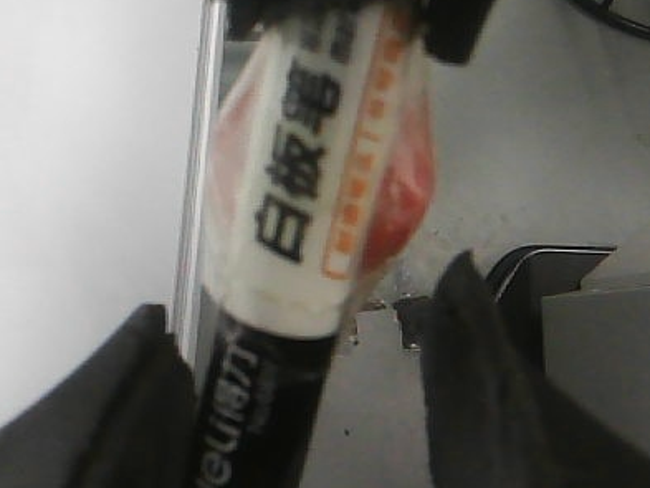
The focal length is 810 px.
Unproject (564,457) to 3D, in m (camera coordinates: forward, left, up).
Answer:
(0.082, -0.023, -0.021)

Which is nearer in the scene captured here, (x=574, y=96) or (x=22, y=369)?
(x=22, y=369)

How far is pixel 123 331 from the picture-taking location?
0.114m

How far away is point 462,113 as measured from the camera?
1.212 metres

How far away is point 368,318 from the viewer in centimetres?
111.9

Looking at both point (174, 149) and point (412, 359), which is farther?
point (412, 359)

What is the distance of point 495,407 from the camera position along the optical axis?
9.2 centimetres

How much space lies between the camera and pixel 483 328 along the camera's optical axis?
10.5 centimetres

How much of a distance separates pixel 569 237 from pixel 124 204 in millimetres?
891

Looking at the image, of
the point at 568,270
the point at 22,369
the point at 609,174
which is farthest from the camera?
the point at 609,174

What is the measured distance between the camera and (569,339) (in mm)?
848

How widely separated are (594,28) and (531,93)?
0.149 metres

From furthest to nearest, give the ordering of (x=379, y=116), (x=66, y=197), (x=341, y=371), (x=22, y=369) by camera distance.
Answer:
(x=341, y=371), (x=66, y=197), (x=22, y=369), (x=379, y=116)

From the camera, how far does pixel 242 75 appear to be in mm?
96

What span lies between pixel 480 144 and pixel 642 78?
0.887ft

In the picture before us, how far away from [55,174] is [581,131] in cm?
99.5

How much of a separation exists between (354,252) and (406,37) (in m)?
0.026

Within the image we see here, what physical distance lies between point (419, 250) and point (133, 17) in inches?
31.35

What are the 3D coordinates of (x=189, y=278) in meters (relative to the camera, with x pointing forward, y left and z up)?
(0.414, 0.069, -0.018)

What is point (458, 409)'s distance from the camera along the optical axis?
10.2cm

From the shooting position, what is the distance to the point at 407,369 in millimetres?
1102

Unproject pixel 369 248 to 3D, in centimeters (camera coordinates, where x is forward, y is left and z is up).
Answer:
(10.0, -0.5, -0.1)

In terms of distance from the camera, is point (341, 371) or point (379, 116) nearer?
point (379, 116)
